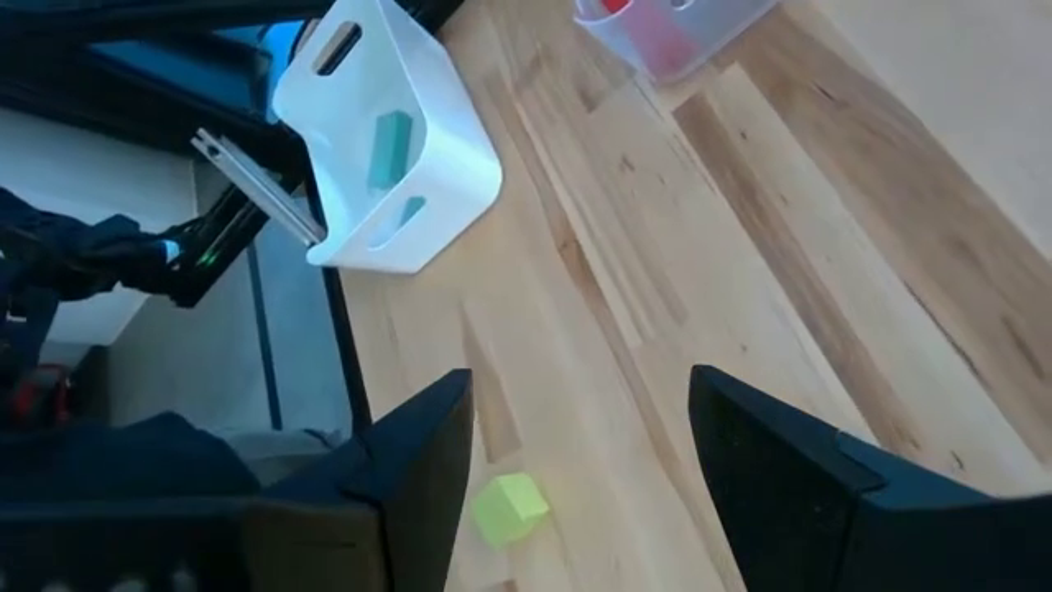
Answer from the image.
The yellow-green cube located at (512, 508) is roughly 43 mm across.
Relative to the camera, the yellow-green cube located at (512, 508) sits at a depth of 303 mm.
